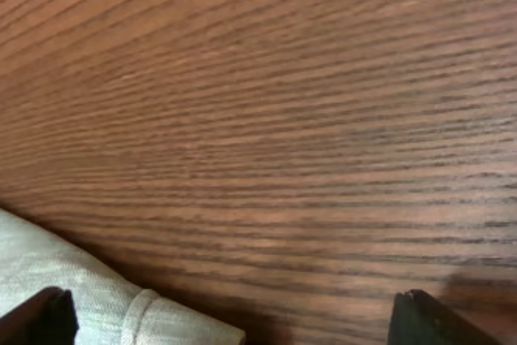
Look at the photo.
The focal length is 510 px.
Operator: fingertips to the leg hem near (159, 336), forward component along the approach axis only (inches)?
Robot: 1.2 in
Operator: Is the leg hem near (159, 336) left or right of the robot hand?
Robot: Left
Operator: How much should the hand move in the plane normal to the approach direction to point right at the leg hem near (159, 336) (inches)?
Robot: Left 0.8 in, then down 1.4 in
